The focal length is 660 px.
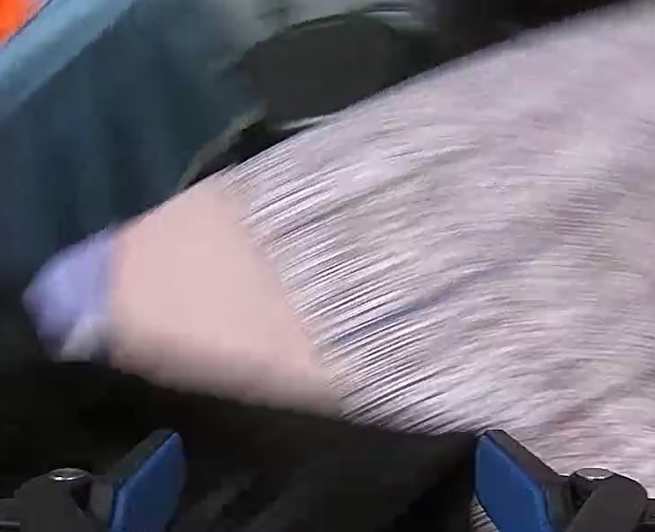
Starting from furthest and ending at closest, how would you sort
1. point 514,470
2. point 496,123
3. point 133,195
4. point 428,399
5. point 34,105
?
point 133,195 → point 34,105 → point 496,123 → point 428,399 → point 514,470

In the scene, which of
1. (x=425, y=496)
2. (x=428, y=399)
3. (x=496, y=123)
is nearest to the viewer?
(x=425, y=496)

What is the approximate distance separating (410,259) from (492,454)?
7.14 inches

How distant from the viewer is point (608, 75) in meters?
0.29

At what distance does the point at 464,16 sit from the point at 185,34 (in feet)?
1.25

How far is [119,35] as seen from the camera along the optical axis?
0.76 m

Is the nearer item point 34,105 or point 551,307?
point 551,307

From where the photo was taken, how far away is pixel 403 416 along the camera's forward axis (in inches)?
9.74

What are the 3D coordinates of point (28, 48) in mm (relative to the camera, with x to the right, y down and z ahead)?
(-341, -250, 687)

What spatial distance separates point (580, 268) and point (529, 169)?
0.06 m

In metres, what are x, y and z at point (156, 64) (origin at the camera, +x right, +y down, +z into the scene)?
(-0.219, -0.259, 0.819)

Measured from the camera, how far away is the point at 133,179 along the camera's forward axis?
2.883ft

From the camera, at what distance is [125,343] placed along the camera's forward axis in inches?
12.37

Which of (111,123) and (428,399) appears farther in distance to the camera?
(111,123)

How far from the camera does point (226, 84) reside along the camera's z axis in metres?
0.93

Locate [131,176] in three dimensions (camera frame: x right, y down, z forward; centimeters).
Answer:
(-26.3, -12.1, 87.2)

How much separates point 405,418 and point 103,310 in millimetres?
175

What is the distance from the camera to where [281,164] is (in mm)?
372

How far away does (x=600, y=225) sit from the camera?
0.26 m

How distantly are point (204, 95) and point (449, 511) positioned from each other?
0.80m

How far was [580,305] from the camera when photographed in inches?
9.75

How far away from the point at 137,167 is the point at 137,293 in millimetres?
575
